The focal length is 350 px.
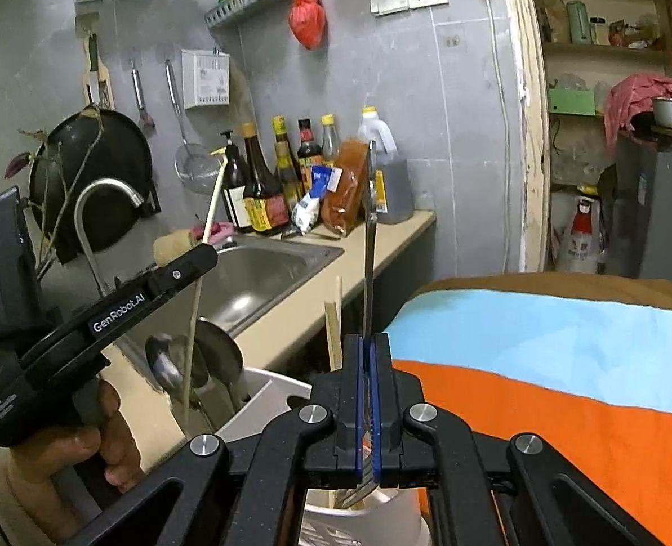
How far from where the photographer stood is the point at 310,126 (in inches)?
31.78

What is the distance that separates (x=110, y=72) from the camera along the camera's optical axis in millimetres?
580

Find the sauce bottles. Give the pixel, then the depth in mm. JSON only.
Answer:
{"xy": [266, 192], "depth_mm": 766}

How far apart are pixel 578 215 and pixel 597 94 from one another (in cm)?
72.3

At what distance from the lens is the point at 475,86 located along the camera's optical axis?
572 millimetres

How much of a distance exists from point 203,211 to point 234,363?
747 mm

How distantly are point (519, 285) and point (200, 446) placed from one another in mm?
453

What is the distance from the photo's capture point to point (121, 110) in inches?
24.93

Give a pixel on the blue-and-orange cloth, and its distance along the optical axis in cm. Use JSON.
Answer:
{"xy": [582, 384], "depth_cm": 26.8}

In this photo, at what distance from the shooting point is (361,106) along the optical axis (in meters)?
0.739

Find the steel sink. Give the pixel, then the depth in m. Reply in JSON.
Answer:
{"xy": [266, 271], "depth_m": 0.781}

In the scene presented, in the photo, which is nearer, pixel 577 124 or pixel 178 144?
pixel 178 144

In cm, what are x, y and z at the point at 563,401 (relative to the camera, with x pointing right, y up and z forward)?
(21.1, -12.5, 26.0)

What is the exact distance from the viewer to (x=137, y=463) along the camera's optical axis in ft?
0.494

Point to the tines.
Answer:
[354,493]

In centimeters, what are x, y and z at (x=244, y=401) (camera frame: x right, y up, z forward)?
(-7.0, -9.7, 24.5)

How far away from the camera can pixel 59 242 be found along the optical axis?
547 millimetres

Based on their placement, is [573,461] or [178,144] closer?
[573,461]

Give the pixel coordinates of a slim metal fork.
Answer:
(369, 237)

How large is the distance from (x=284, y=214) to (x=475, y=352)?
1.917ft

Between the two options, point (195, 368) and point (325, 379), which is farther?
point (195, 368)

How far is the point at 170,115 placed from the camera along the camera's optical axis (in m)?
0.741

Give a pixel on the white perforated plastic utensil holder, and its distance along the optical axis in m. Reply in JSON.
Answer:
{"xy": [356, 524], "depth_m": 0.129}
